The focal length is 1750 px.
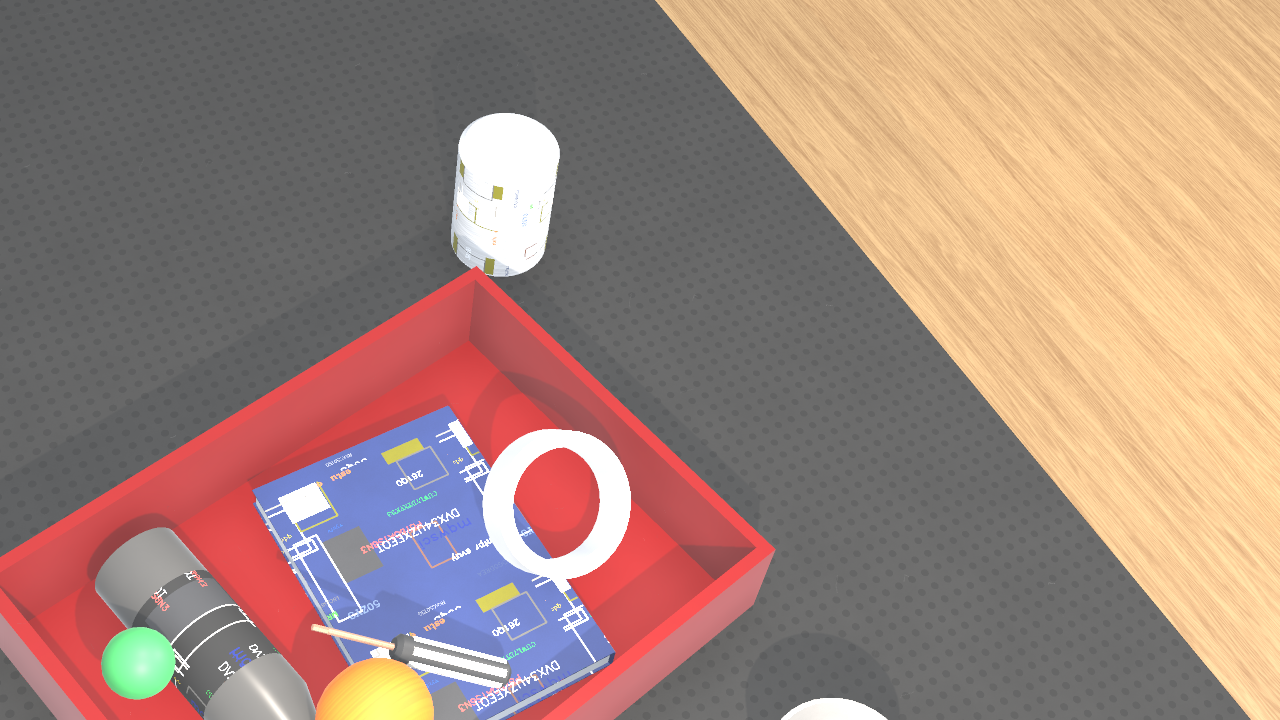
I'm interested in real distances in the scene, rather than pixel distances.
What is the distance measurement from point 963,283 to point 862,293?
42.20 inches

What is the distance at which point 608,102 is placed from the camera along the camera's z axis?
57.99 inches

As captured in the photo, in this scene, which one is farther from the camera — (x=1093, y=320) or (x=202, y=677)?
(x=1093, y=320)

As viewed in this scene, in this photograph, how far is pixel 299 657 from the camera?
1.13m

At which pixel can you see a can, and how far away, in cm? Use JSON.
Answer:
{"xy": [503, 193], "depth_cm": 126.3}

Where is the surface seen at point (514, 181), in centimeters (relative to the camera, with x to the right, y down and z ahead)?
(-9.0, -12.8, 125.8)

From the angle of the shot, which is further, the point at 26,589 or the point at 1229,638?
the point at 1229,638

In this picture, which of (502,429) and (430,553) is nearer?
(430,553)

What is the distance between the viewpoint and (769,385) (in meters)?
1.32

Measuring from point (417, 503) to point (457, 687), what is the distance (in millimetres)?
139

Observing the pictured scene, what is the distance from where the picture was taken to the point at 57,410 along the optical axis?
1.22 metres

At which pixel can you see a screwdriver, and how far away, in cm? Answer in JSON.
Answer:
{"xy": [437, 657], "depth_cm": 106.7}

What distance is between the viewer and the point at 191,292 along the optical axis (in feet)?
4.24

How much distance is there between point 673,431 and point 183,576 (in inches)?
14.70

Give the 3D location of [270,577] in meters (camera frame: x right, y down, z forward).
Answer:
(-0.245, 0.144, 1.160)

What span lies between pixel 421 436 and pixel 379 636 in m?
0.16

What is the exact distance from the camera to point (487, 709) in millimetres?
1106

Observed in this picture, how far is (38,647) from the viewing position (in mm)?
1030

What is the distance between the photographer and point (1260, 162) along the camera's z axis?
104.56 inches
